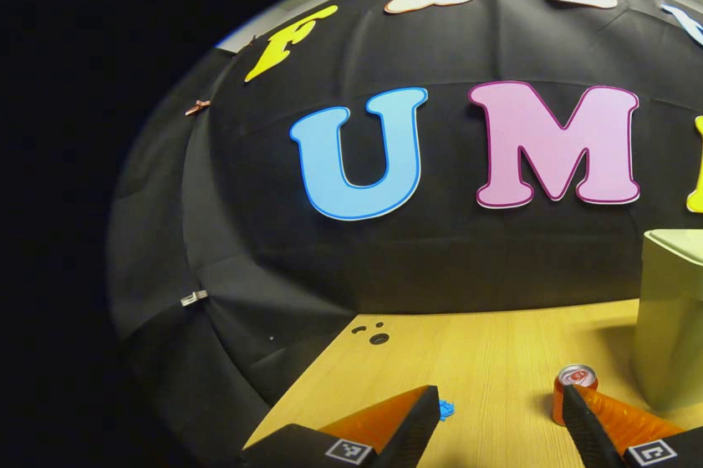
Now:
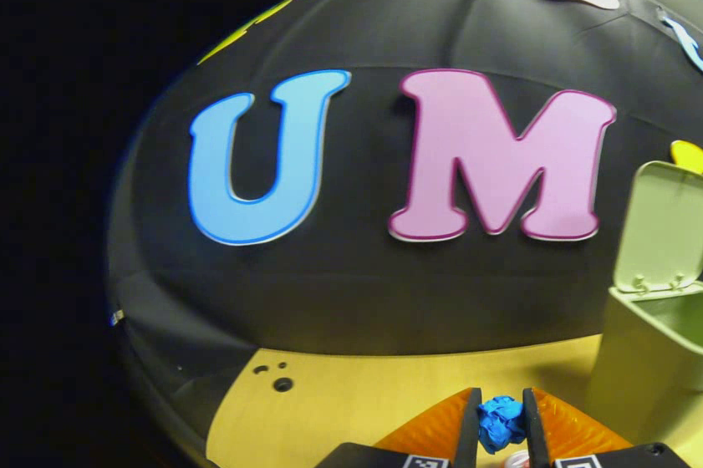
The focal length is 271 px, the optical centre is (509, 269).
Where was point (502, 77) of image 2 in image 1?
[542, 83]
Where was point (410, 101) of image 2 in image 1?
[479, 108]
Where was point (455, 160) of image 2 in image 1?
[519, 147]
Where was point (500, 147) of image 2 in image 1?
[551, 135]
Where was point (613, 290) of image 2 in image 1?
[647, 233]
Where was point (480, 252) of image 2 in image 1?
[546, 216]
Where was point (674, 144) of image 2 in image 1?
[698, 120]
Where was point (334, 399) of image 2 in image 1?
[422, 344]
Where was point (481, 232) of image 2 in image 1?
[546, 199]
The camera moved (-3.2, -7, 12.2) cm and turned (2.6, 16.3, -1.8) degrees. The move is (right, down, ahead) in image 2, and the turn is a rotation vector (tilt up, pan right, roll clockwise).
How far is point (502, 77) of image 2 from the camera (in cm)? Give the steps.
Match in image 1: (542, 83)
Lens distortion: too large to triangulate
Depth ≈ 31.6 cm
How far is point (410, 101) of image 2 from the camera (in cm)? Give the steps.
Match in image 1: (479, 108)
Lens distortion: too large to triangulate
Depth ≈ 30.0 cm
